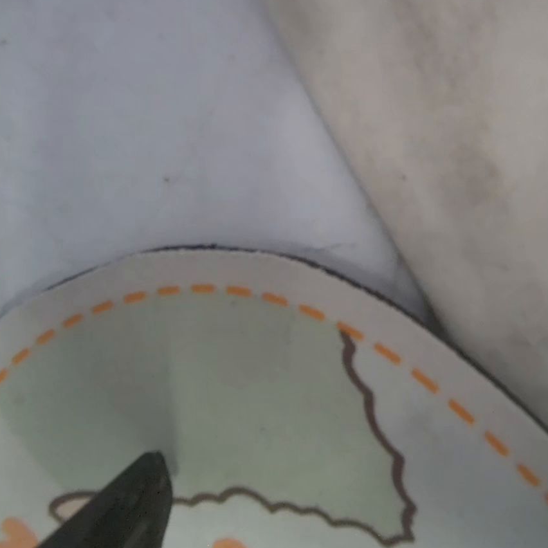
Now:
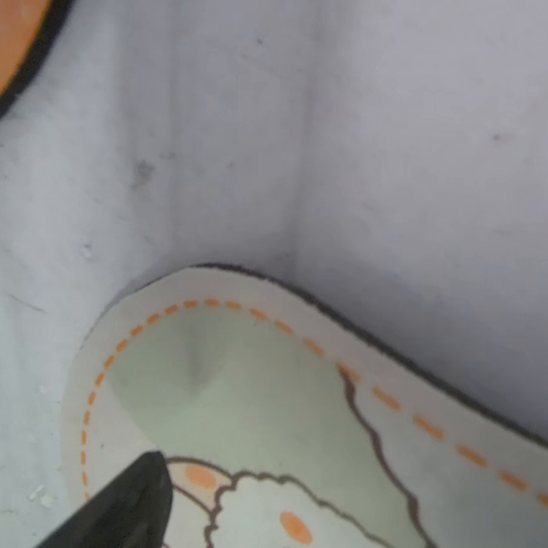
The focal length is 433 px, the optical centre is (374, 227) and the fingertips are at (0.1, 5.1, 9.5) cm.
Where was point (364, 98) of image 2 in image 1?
[35, 153]
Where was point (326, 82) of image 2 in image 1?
out of view
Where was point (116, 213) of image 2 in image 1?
out of view
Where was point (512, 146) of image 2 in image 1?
[183, 187]
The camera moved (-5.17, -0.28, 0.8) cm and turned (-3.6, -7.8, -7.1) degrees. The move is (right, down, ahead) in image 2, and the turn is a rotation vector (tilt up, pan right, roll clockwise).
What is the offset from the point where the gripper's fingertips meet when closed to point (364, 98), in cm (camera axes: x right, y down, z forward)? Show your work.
Match in image 1: (35, 153)
Lens distortion: small
With the camera's turn undone = (35, 153) rotated by (3.6, 7.8, 7.1) degrees = (129, 97)
Shift in x = 129 - 364 = -235 px
Pixels from centre = 129 - 374 = -245 px
Depth = (focal length * move right - pixels from centre * move ahead) / shift = (433 * (-5.17) - (-245) * 0.8) / (-235) = (-2238.61 - (-196)) / (-235) = -2042.61 / (-235) = 8.7 cm
Right of the camera ≈ -0.2 cm
Down from the camera ≈ -2.4 cm
From the fingertips = (right, down, depth) - fingertips = (-0.2, -2.4, 8.7) - (0.1, 5.1, 9.5) = (-0.3, -7.5, -0.8) cm
Would closing now pinch that exact spot? no
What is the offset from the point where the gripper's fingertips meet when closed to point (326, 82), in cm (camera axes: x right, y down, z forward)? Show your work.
Match in image 1: out of view, so can't triangulate
Estimated depth ≈ 8.9 cm
Right of the camera ≈ -1.0 cm
Down from the camera ≈ -2.8 cm
From the fingertips = (right, down, depth) - fingertips = (-1.0, -2.8, 8.9) - (0.1, 5.1, 9.5) = (-1.1, -7.9, -0.6) cm
Would closing now pinch that exact spot? no
